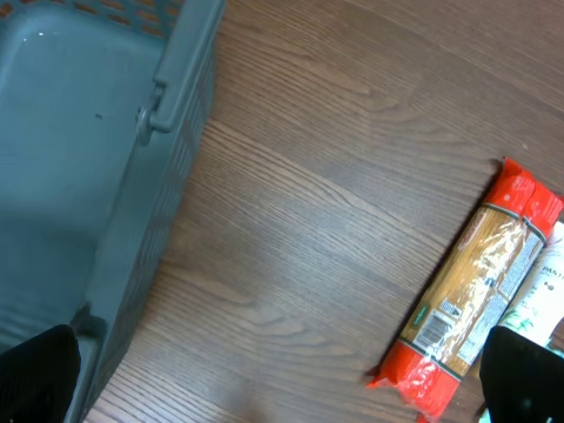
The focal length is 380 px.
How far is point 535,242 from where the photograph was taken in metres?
0.423

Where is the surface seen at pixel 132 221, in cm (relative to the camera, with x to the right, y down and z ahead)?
(-6.3, 0.4, 15.9)

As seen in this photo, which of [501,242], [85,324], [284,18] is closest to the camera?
[85,324]

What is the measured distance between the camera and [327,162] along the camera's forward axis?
0.448 metres

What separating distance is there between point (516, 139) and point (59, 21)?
54.1cm

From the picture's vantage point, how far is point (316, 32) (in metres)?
0.457

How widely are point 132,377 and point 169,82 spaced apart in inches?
14.62

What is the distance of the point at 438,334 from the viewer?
0.408 metres

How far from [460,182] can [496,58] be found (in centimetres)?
16.3

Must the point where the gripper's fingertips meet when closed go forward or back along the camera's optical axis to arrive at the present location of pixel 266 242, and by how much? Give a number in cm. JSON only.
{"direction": "forward", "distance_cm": 34.2}

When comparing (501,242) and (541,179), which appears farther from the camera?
(541,179)

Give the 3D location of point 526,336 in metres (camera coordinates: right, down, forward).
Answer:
(0.263, 0.135, 0.411)

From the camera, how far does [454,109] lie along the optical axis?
1.520 feet

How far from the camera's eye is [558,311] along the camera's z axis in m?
0.420

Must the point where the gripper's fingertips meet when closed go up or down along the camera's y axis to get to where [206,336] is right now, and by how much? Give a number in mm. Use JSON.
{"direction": "down", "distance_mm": 106}

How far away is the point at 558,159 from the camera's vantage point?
1.539 feet

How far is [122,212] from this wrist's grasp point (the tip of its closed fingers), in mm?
97

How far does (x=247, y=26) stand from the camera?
0.451 meters

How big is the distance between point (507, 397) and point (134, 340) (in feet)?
1.347

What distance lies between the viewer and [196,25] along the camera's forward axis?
0.159 meters

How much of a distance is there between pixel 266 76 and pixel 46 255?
0.311 meters

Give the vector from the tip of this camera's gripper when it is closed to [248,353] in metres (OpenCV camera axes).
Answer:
(-0.035, 0.125, 0.332)

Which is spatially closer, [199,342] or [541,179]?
[199,342]

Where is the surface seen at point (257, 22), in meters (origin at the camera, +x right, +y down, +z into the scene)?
(-0.029, -0.224, 0.452)

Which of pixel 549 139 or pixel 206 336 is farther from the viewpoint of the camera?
pixel 549 139

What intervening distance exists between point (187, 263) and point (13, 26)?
1.017 ft

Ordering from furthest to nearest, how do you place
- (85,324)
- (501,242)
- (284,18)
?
(284,18) → (501,242) → (85,324)
